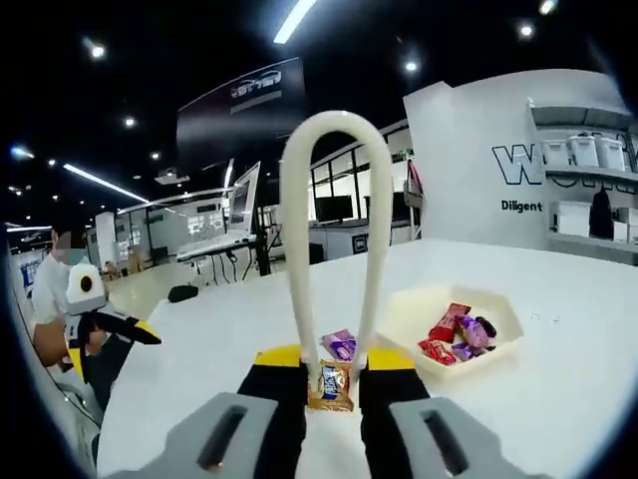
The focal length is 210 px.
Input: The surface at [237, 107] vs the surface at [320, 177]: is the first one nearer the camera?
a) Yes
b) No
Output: a) Yes
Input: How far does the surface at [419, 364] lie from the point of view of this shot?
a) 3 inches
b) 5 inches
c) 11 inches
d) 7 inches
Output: d) 7 inches
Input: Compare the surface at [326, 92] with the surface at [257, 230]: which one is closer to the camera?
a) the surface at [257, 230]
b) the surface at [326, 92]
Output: a) the surface at [257, 230]
